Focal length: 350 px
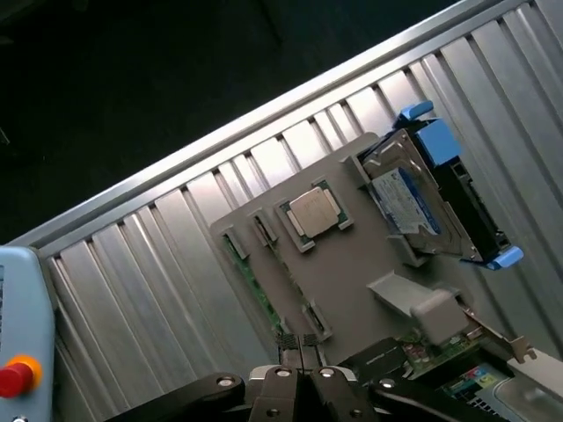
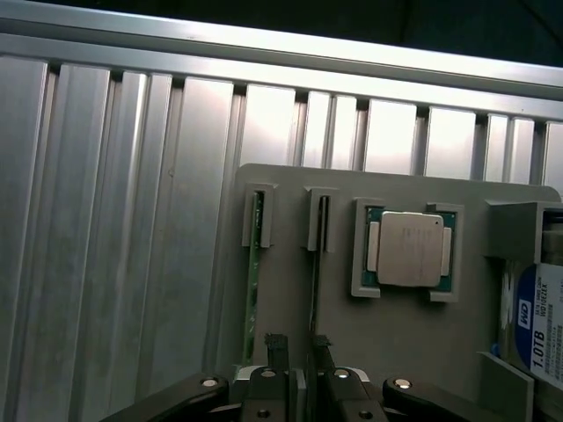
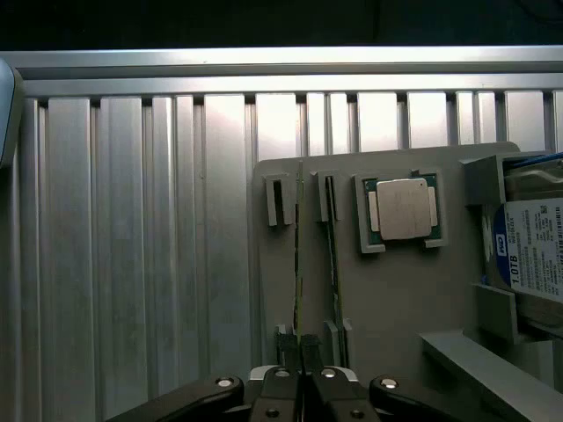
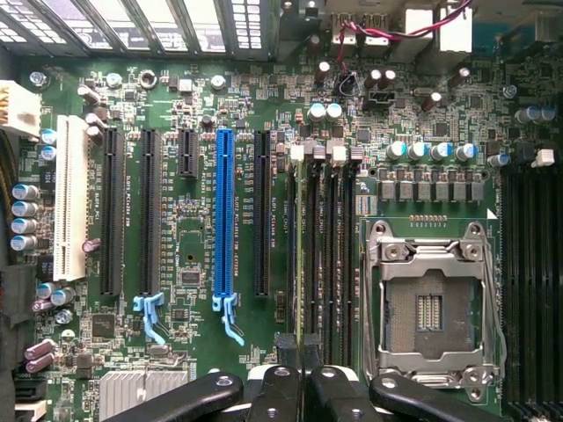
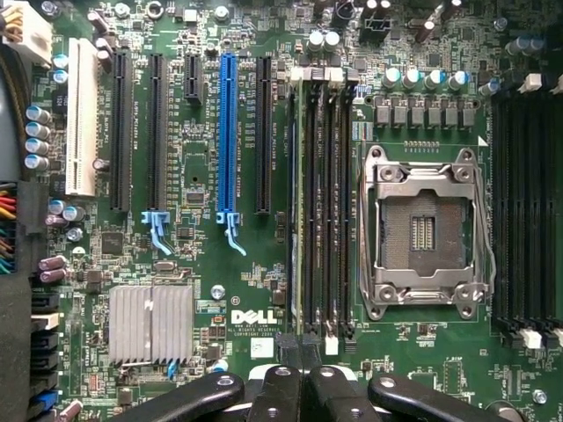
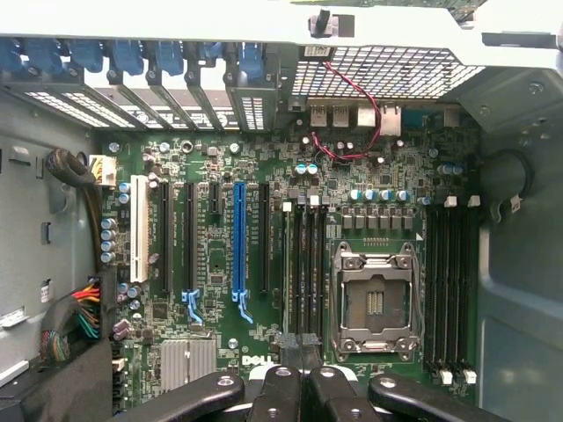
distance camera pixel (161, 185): 0.281 m.
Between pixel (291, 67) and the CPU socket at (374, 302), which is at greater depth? The CPU socket at (374, 302).
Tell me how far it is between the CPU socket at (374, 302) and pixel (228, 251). 0.132 m.
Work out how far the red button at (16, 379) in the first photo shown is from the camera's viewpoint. 0.319 m.
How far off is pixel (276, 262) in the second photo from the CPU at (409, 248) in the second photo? 0.079 m.
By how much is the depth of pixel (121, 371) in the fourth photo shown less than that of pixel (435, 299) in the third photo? 0.060 m.
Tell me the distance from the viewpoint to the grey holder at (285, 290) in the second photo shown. 0.212 m.
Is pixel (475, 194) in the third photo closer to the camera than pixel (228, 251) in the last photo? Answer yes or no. Yes.
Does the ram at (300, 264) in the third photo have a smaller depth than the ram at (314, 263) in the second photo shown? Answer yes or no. No.
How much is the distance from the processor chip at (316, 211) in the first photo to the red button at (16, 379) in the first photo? 0.325 m.
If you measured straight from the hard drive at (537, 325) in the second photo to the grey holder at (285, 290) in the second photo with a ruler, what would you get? 0.136 m.
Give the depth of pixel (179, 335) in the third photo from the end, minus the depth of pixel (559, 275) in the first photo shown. -0.184 m.
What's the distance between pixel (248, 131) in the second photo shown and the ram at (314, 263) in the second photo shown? 0.093 m.
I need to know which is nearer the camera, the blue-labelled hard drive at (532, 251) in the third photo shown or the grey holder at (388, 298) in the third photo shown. The blue-labelled hard drive.
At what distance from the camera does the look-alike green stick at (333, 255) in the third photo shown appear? 0.246 m.
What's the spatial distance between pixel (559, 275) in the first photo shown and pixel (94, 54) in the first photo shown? 1.470 m.
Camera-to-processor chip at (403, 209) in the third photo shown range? 0.236 m.
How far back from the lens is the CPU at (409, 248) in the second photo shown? 0.201 m.
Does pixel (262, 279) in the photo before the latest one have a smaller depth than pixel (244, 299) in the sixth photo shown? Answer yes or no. Yes.
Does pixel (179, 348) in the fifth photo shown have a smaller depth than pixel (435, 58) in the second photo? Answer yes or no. Yes.
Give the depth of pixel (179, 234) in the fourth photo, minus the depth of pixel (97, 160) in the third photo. -0.058 m.
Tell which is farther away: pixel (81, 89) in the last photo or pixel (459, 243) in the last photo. Pixel (459, 243) in the last photo.
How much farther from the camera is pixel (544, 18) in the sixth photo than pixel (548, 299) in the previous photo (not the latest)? 0.093 m.
